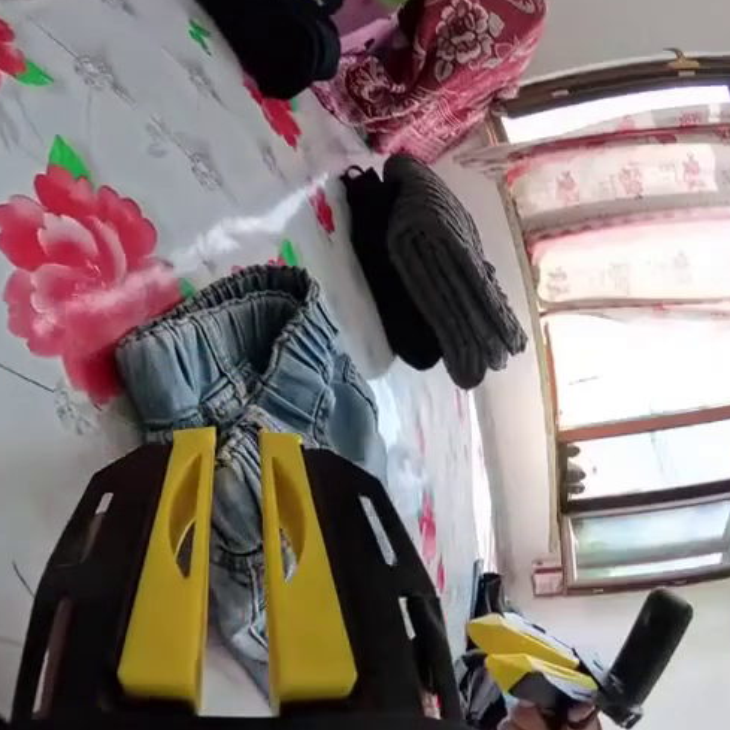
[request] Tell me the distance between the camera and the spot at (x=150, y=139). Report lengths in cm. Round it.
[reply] 26
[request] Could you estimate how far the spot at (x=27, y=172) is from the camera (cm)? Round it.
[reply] 16
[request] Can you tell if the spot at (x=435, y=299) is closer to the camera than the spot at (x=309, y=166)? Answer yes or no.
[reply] no
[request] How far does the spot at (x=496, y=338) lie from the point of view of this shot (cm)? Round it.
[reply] 70
